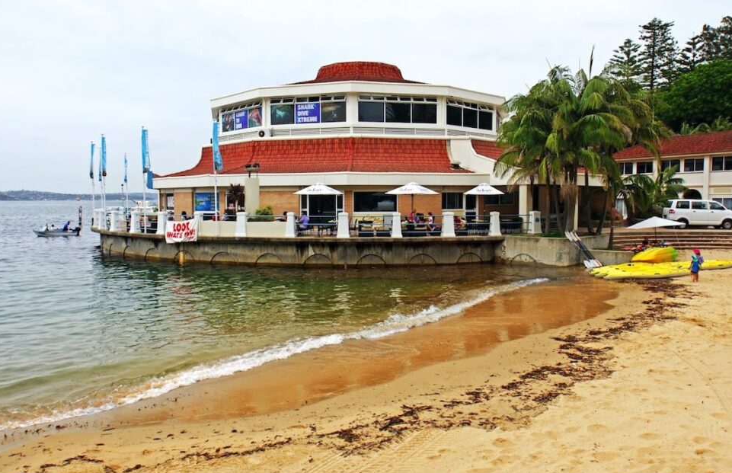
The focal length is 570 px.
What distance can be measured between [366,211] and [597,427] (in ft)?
81.9

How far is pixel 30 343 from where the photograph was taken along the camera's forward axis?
14248mm

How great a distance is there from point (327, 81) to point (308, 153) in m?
6.53

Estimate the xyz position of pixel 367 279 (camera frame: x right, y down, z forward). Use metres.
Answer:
(0.06, 1.77, 23.35)

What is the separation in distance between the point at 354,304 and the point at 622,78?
58.4 ft

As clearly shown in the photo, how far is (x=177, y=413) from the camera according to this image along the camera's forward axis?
9.09 metres

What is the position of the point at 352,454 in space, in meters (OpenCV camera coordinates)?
(-0.17, 2.63, 6.92)

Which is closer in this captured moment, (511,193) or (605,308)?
(605,308)

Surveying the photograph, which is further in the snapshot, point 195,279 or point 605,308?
point 195,279

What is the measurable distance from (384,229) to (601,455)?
20804 millimetres

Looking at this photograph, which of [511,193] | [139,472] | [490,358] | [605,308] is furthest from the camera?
[511,193]

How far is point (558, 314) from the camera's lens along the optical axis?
15.5 m

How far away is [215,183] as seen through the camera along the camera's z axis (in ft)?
97.7

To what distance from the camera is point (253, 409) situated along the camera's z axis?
9078 mm

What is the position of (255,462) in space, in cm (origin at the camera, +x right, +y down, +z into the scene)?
(-132, 270, 685)

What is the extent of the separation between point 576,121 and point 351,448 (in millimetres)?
21881

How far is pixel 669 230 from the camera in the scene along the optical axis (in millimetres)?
29914

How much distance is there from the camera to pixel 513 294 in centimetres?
1906

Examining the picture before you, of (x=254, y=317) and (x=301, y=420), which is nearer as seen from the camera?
(x=301, y=420)

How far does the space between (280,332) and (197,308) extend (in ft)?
15.2

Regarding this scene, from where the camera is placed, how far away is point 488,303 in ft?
57.8

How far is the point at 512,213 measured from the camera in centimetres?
3343

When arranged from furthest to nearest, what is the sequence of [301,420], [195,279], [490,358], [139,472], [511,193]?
[511,193]
[195,279]
[490,358]
[301,420]
[139,472]
